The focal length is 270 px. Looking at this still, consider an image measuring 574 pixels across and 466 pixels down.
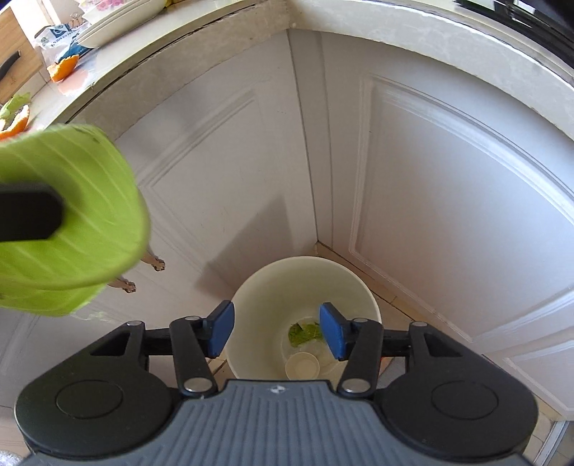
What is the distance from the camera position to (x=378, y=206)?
0.496 meters

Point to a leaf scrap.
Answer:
(14, 104)

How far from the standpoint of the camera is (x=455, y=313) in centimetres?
54.8

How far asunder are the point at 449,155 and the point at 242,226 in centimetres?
37.1

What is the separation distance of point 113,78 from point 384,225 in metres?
0.526

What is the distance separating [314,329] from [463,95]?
1.709 feet

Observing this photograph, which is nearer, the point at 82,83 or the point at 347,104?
the point at 82,83

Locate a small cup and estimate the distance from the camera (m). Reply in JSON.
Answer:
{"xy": [302, 366], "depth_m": 0.525}

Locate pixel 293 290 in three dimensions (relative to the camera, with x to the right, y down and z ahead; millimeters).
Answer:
(30, 90, 536)

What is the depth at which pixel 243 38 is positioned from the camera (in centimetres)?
20.6

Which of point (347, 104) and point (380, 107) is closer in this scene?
point (380, 107)

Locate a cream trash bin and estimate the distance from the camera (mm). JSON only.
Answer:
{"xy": [359, 287], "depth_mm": 404}

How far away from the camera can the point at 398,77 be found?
0.250 m

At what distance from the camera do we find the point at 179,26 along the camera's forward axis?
160mm

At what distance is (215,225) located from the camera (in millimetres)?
433

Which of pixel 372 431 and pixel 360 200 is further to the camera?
pixel 360 200

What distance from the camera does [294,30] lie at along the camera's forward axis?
0.284 metres

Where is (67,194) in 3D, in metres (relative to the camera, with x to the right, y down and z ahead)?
(-0.077, -0.019, 0.074)

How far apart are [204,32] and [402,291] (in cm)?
72.8

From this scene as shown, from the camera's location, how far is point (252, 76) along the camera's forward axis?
313 millimetres
